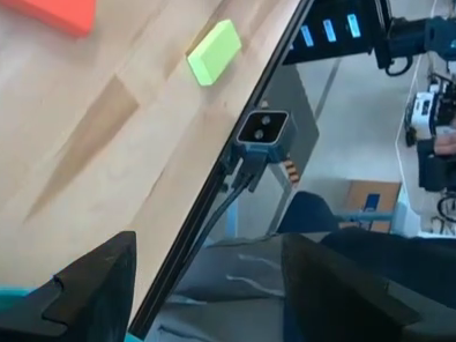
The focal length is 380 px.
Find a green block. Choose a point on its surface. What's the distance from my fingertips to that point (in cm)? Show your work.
Where the fingertips would meet: pixel (216, 251), depth ~ 11.0 cm
Green block: pixel (210, 57), depth ~ 32.8 cm
Ahead = object depth - fingertip depth = 32.8 - 11.0 = 21.8 cm
Right of the fingertips ~ 1.5 cm
Down from the fingertips ~ -13.2 cm
Straight-line distance = sqrt(ahead**2 + right**2 + down**2) = sqrt(21.8**2 + 1.5**2 + (-13.2)**2) = 25.5 cm
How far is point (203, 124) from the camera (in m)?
0.348
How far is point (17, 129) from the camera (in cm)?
22.4
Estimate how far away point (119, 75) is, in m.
0.275
